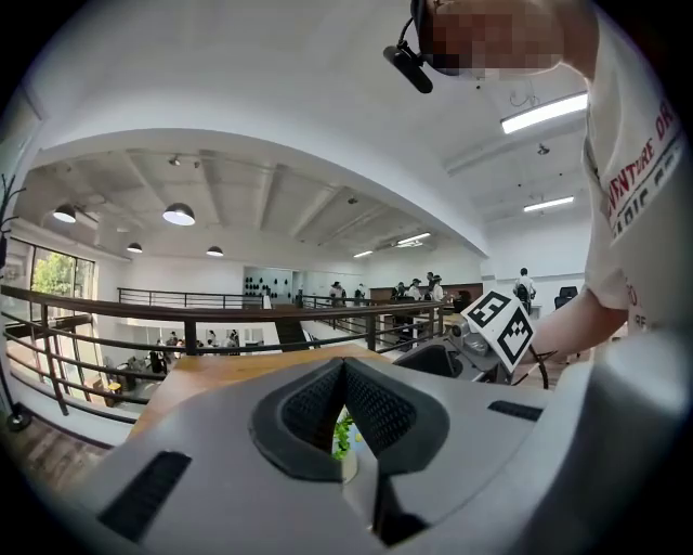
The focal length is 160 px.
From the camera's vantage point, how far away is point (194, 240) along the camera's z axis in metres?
4.500

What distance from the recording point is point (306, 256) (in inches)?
255.79

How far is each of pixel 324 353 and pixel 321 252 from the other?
5.788 m

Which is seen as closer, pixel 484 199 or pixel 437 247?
pixel 484 199

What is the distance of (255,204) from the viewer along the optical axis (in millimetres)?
4275

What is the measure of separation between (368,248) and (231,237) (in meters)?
5.216

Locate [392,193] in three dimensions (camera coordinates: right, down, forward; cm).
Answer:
(50.5, -89.4, 157.0)

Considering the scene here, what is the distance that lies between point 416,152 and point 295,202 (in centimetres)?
344.9

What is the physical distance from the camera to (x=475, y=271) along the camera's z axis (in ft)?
14.170

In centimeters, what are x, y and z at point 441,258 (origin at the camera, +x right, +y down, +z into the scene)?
(333.7, -68.5, 513.7)

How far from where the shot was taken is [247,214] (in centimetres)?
472.0

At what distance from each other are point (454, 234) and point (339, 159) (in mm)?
2412

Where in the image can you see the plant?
(341,433)

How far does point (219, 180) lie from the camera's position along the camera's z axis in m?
3.023

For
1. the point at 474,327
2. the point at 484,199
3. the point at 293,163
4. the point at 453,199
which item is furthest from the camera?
the point at 484,199

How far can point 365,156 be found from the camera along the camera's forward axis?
1409 millimetres

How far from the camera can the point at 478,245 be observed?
311.0cm

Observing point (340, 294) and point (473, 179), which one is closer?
point (473, 179)
